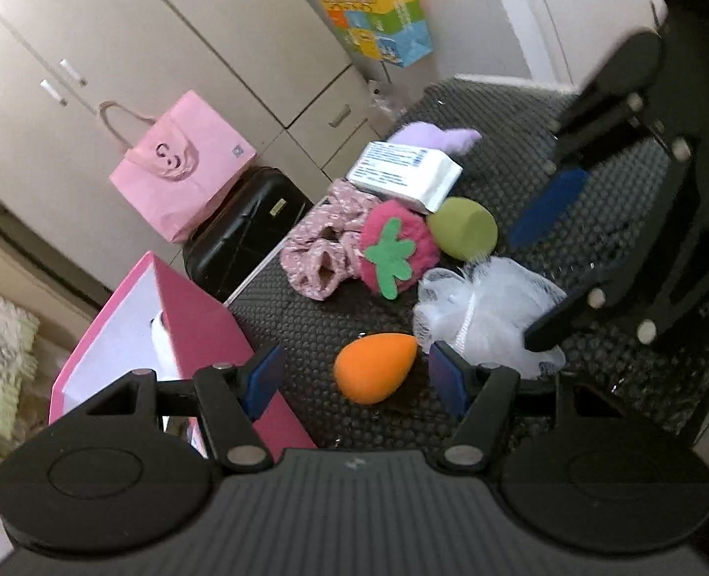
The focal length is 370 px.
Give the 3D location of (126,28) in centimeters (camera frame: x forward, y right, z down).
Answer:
(65.3, -60.5, -66.8)

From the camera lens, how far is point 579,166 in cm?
14.8

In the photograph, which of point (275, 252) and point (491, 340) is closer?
point (491, 340)

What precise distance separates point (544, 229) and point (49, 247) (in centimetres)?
111.6

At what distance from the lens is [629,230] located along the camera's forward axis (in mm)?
185

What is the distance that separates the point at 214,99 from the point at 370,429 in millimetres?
989

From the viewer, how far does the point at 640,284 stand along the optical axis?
0.097m

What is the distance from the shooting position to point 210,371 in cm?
10.1

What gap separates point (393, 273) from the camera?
250 mm

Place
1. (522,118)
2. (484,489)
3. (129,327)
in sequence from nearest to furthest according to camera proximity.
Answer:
(484,489), (522,118), (129,327)

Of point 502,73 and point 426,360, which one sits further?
point 502,73

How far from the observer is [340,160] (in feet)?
3.976

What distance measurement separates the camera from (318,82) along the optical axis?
105.0 centimetres

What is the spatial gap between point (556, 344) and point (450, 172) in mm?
148

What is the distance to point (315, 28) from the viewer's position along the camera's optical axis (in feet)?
3.161

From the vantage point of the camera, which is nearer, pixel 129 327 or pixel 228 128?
pixel 129 327

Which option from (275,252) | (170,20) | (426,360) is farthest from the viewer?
(170,20)

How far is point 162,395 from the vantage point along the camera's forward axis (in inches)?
3.55

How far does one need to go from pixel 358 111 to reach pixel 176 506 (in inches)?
51.44

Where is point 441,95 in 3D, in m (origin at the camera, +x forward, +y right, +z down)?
(0.382, 0.102, -0.223)

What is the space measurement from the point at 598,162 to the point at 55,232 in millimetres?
1106

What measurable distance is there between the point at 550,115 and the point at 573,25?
0.709 m

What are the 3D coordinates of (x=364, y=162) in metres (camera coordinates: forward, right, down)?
(0.288, 0.008, -0.101)
